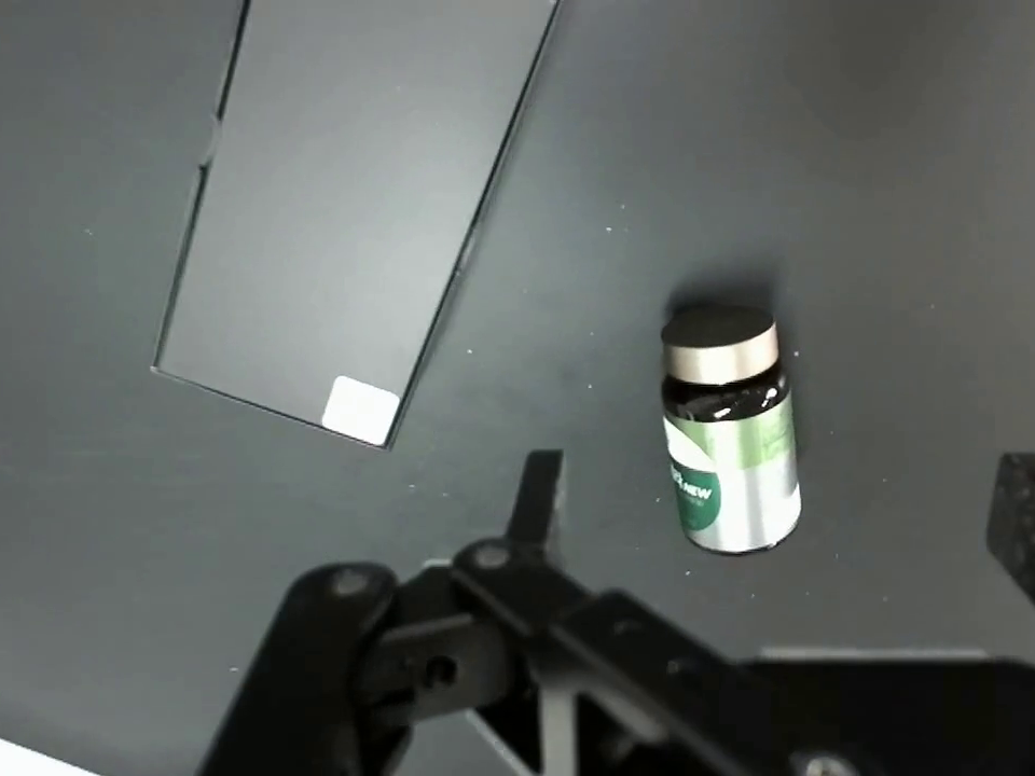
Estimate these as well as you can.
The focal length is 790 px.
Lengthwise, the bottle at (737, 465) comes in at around 12.8 cm.
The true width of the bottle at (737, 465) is 6.4 cm.
